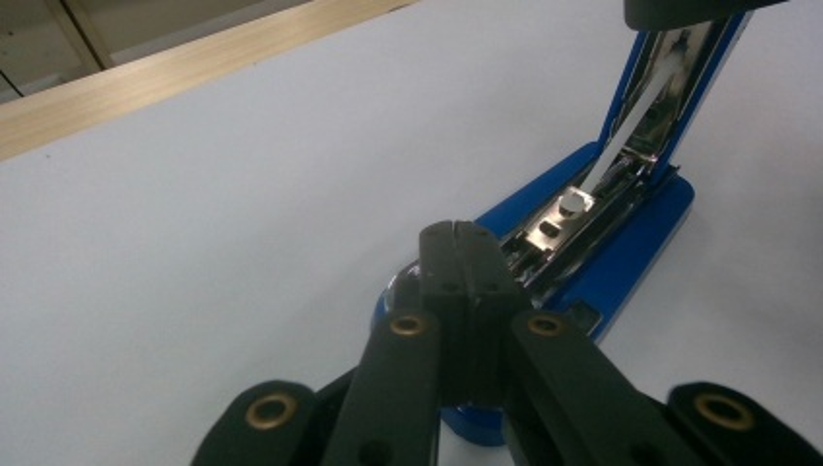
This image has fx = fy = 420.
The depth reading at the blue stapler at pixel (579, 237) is 5.1 in.
